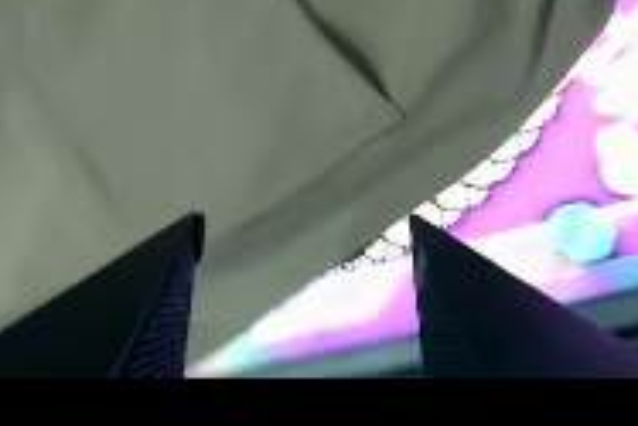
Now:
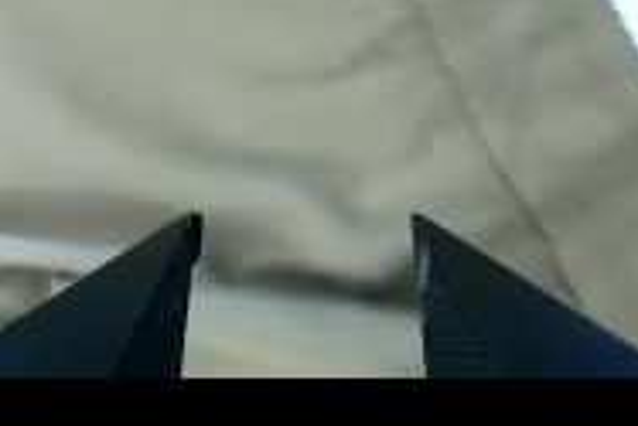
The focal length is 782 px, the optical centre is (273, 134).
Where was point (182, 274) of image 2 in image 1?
on the gripper
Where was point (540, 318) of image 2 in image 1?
on the gripper
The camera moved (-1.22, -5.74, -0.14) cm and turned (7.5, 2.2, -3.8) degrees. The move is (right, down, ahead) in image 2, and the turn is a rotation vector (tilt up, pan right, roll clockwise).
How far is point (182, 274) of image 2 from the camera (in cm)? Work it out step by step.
Same point in image 1: it moves with the camera, so can't triangulate
Depth: about 15.0 cm
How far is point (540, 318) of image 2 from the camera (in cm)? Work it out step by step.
Same point in image 1: it moves with the camera, so can't triangulate
Depth: about 11.6 cm
